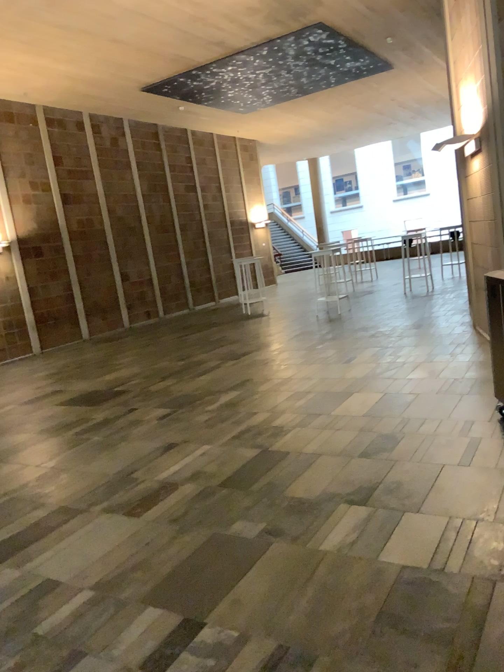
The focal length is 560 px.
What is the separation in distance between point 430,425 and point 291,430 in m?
1.02

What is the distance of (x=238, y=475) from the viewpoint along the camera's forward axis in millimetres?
3582

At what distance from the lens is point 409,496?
9.73 ft

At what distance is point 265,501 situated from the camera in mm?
3164

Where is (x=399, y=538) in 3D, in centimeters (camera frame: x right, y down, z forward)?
(68, 95, 258)

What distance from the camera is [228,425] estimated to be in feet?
15.2

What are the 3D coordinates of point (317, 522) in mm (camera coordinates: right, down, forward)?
(329, 959, 2838)

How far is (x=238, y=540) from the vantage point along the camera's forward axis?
278cm

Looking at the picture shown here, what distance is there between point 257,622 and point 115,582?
766 mm

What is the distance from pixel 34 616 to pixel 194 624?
0.76 metres

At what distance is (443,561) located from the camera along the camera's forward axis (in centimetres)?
236

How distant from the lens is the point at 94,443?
4.62m

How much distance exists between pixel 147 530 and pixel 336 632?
4.33 feet

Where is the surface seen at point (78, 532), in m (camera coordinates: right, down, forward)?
(-0.97, 1.11, 3.10)

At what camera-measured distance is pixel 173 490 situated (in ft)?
11.5

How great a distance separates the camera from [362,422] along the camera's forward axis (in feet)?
13.8

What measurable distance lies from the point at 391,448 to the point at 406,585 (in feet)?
4.71
